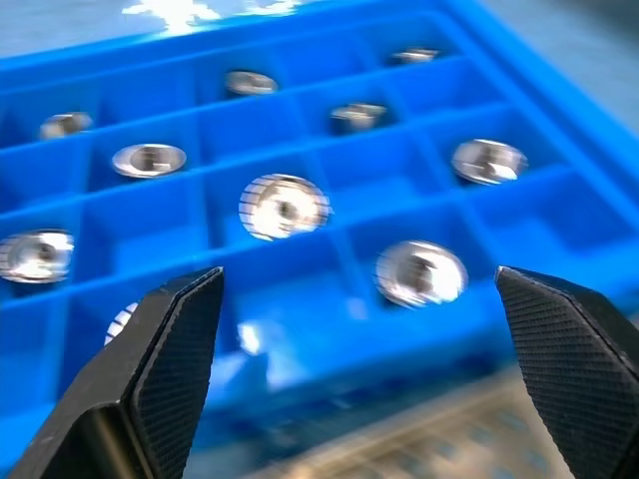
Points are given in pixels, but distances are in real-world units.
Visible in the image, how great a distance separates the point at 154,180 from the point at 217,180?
28 millimetres

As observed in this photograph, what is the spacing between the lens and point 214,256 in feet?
0.512

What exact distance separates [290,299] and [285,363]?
0.200ft

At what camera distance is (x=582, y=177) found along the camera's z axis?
15.6 cm

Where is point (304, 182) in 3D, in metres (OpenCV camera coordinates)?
(-0.004, -0.027, 0.186)

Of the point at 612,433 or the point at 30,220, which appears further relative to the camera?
the point at 30,220

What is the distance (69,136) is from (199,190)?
0.248ft

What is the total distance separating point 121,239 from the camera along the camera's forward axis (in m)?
0.189

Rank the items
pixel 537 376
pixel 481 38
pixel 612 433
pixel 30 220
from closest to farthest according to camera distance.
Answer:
pixel 612 433 < pixel 537 376 < pixel 30 220 < pixel 481 38

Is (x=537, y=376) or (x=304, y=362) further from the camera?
(x=304, y=362)

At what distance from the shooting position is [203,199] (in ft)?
0.592

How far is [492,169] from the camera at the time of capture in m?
0.185

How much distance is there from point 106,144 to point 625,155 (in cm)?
23.1

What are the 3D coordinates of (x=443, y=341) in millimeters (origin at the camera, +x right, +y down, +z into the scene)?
(40, 32, 121)

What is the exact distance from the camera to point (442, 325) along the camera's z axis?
121 millimetres

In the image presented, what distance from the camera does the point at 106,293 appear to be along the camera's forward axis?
0.496ft

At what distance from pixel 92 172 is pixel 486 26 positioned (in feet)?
0.731

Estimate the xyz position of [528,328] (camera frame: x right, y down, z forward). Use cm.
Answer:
(4.9, 2.0, 8.8)

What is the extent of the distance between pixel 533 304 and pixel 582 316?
0.015m

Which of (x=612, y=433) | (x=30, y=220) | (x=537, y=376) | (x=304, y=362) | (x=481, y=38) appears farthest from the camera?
(x=481, y=38)

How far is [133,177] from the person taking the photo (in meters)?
0.199

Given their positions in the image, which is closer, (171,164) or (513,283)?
(513,283)

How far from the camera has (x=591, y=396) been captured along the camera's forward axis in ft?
0.221
